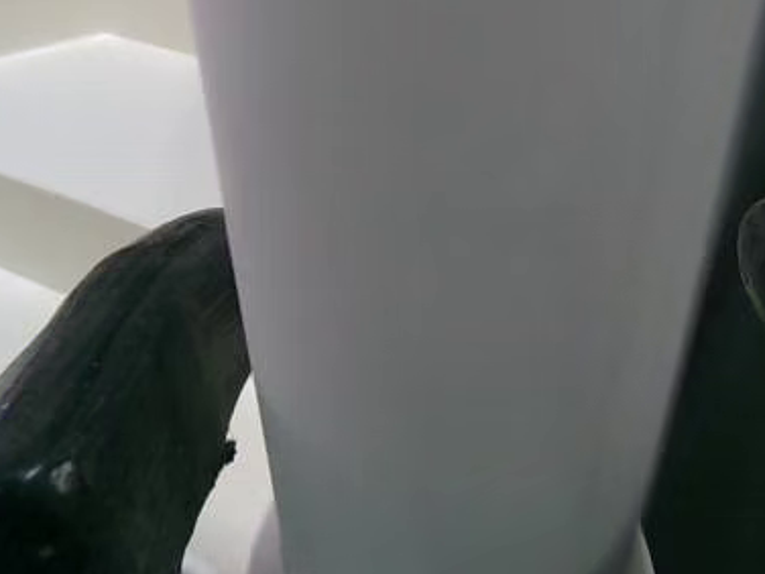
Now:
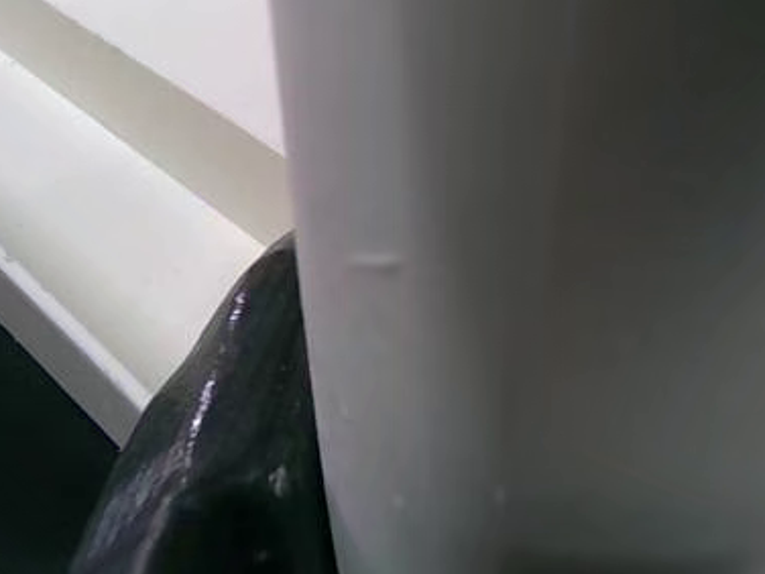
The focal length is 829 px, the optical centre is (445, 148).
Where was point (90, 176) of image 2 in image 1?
out of view
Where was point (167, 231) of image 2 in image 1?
out of view
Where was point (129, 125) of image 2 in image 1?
out of view
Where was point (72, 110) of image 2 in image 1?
out of view
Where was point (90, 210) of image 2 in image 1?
out of view
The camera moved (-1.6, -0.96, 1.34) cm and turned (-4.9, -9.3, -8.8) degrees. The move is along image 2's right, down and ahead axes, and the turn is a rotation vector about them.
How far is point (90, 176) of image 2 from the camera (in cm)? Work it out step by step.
In image 1: out of view, so can't triangulate
Estimated depth: about 18.0 cm
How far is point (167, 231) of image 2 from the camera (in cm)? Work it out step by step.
In image 1: out of view, so can't triangulate
Estimated depth: about 16.5 cm
